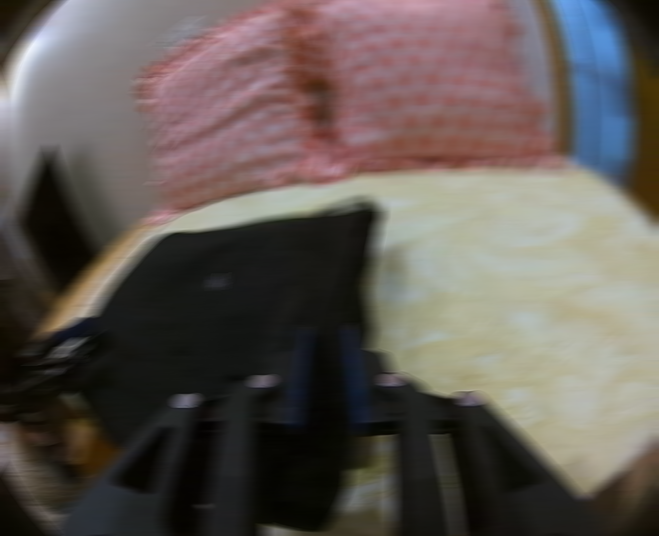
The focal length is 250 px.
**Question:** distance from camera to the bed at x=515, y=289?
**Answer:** I'd estimate 17.2 cm.

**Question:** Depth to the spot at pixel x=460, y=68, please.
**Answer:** The depth is 26.7 cm.

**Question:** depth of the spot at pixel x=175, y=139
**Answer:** 44.9 cm.

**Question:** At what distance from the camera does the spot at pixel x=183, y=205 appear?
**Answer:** 53.4 cm.

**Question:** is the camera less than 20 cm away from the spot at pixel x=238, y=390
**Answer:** Yes.

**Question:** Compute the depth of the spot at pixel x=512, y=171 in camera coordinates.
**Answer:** That's 31.9 cm.

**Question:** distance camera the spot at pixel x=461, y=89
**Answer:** Looks like 28.5 cm.

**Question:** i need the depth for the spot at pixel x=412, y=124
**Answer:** That's 34.5 cm.

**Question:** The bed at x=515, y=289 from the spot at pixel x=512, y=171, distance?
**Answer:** 27.4 cm or so.

